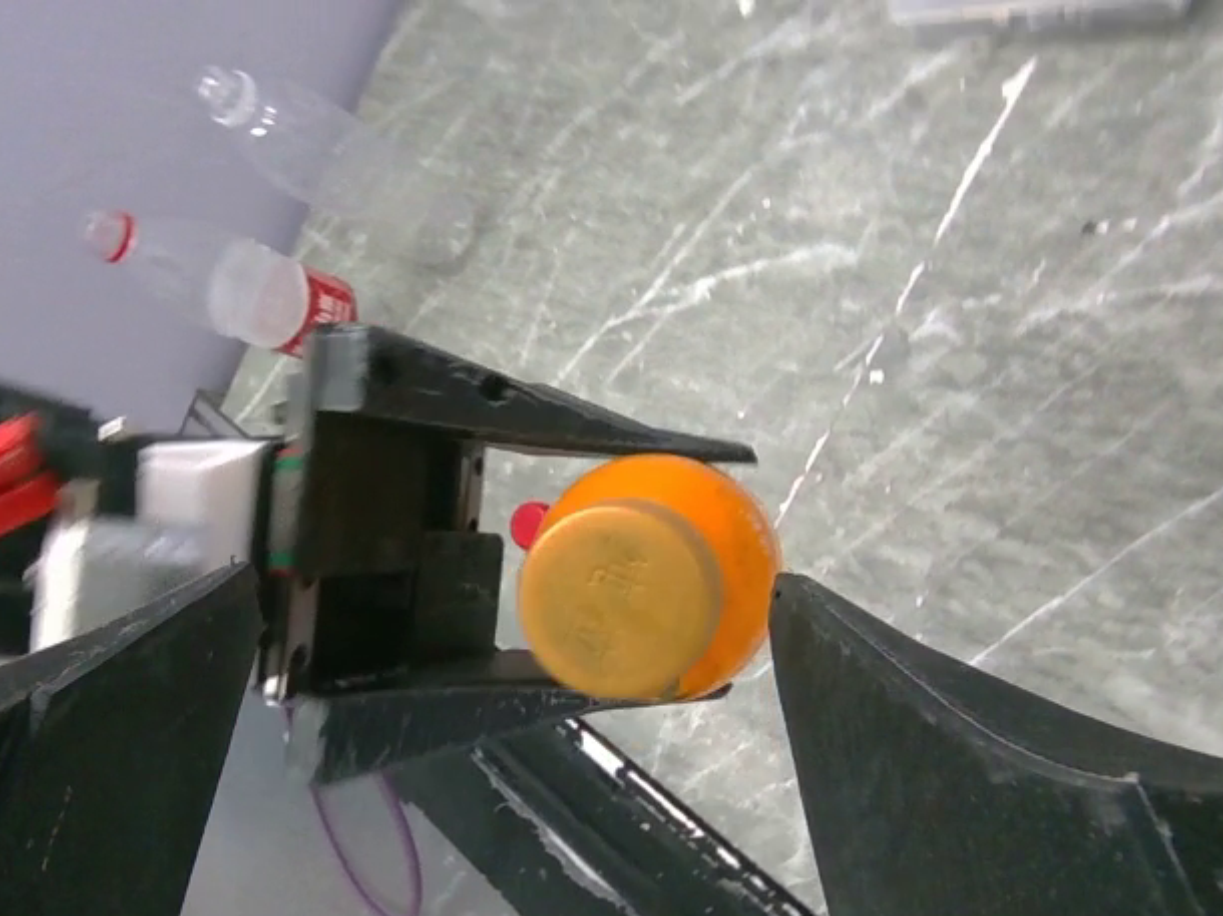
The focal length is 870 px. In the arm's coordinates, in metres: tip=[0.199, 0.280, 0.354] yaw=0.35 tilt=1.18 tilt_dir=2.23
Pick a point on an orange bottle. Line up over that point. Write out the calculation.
Orange bottle: at (654, 556)
Going straight down, the gripper lands at: (598, 596)
Error right in the picture ≈ 0.011 m
Error up in the picture ≈ 0.008 m
Picture right, in the arm's axes = (cos(yaw), sin(yaw)) = (cos(0.35), sin(0.35)) = (0.939, 0.343)
Picture up, in the arm's axes = (-sin(yaw), cos(yaw)) = (-0.343, 0.939)
Move = error right × picture right + error up × picture up = 0.011 × (0.939, 0.343) + 0.008 × (-0.343, 0.939) = (0.008, 0.011) m
New position = tip + move = (0.199, 0.280) + (0.008, 0.011) = (0.207, 0.291) m
Length of the move = √(0.008² + 0.011²) = 0.014 m
Already lined up (within 0.02 m)? 0.014 < 0.02, so yes
